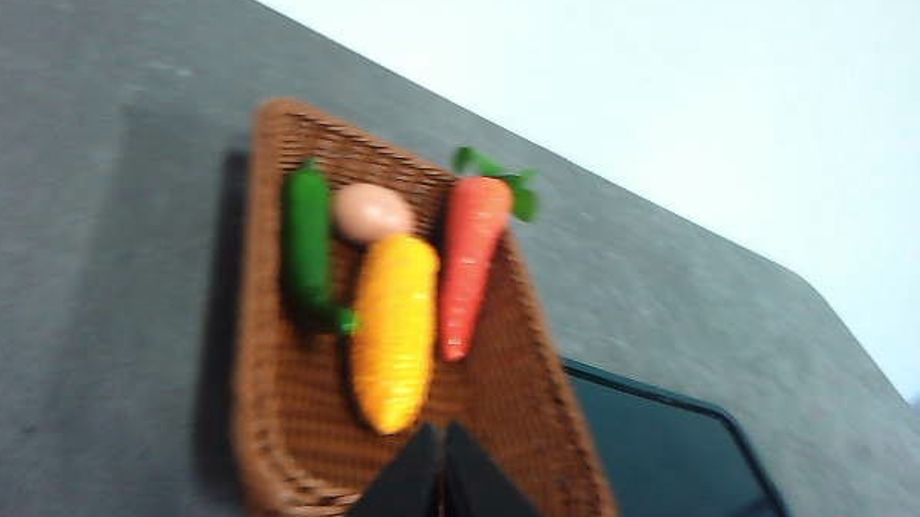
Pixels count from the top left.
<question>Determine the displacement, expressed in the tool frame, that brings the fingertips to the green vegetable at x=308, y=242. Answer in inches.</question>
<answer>left 3.1, down 2.1, forward 11.0</answer>
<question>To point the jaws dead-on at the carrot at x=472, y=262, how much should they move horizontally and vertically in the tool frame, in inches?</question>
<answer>right 0.8, down 3.3</answer>
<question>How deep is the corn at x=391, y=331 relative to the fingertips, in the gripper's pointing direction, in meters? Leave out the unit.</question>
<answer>0.229</answer>
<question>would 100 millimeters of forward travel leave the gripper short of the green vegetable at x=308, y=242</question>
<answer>yes</answer>
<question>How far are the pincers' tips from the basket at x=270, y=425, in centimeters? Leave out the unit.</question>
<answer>15.9</answer>
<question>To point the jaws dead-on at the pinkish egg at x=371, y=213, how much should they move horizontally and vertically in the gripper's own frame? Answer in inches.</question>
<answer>left 1.8, down 1.9</answer>
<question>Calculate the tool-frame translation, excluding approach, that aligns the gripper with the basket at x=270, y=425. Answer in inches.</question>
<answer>left 2.6, down 3.0</answer>
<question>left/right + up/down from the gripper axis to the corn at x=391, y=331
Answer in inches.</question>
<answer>left 1.1, down 3.4</answer>
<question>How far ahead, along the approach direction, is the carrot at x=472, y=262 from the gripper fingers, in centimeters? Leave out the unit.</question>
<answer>33.0</answer>
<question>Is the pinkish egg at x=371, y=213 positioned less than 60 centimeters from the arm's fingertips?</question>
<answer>yes</answer>
